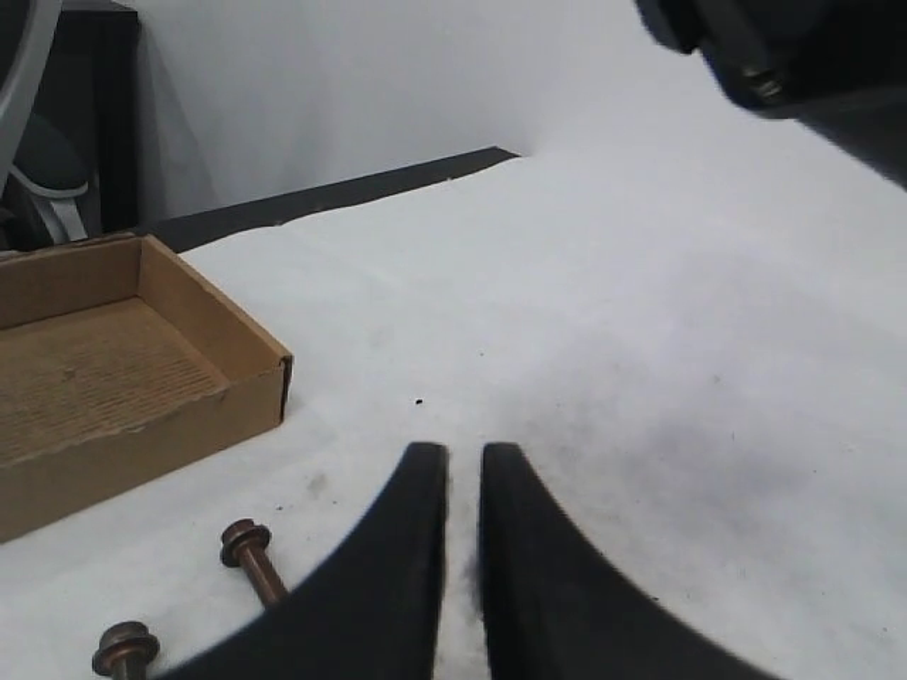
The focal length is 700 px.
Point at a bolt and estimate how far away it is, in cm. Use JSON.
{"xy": [244, 539], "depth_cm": 27.7}
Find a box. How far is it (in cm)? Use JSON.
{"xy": [136, 371], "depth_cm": 37.4}
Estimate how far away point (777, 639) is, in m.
0.290
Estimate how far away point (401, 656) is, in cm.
6.1
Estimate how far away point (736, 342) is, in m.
0.508
